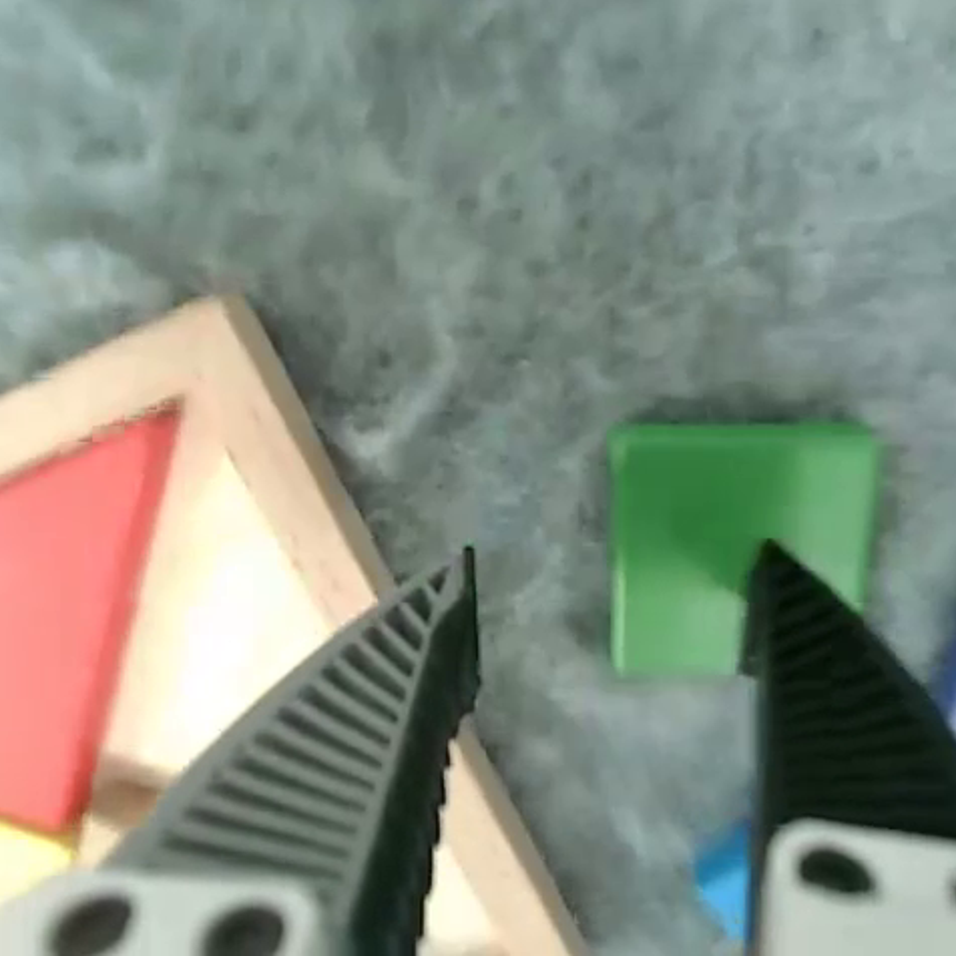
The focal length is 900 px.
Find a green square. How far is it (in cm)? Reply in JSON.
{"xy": [705, 493], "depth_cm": 12.2}
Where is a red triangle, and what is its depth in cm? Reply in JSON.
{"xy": [37, 559], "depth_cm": 12.5}
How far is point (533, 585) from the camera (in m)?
0.134
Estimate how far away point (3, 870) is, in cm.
13.8
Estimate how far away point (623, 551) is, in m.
0.125
